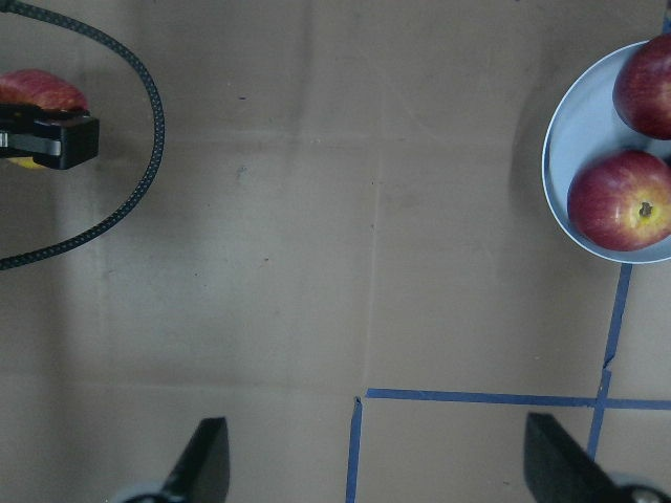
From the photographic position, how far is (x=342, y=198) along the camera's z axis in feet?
1.402

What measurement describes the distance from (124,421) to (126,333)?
9.3 centimetres

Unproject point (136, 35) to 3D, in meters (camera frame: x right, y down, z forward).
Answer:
(-0.164, -0.179, 0.399)

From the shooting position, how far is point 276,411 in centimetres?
47.4

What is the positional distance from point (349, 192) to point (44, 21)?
28.7 centimetres

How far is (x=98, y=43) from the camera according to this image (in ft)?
1.312

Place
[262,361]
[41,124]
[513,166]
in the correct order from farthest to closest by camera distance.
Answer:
[262,361]
[513,166]
[41,124]

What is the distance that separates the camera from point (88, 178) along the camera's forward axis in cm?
42.4

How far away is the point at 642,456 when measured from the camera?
48.3 centimetres

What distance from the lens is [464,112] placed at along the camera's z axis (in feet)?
1.348

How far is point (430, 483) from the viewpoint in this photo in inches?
19.33

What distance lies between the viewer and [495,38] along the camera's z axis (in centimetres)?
39.8

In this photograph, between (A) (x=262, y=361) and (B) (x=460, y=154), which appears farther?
(A) (x=262, y=361)

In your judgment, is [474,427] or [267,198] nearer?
[267,198]

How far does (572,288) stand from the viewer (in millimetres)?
445

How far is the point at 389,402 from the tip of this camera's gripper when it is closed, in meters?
0.325

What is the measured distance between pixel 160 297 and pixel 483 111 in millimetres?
330

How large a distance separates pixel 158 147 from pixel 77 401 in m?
0.260

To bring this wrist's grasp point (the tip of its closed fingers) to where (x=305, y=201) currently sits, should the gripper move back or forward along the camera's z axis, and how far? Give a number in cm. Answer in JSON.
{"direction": "forward", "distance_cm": 26.8}

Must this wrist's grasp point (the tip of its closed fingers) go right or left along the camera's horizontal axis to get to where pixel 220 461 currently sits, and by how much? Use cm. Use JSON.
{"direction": "left", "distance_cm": 4.5}

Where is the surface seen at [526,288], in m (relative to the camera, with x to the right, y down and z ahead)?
(0.174, 0.032, 0.445)

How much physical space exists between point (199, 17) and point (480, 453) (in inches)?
18.70

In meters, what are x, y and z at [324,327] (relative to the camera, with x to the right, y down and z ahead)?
(-0.012, 0.069, 0.454)

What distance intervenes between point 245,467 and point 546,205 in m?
0.382

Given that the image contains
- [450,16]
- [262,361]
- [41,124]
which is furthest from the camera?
[262,361]

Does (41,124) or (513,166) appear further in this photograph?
(513,166)

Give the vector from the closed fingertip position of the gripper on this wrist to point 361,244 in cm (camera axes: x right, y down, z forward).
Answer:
(1.0, -6.5, 27.6)
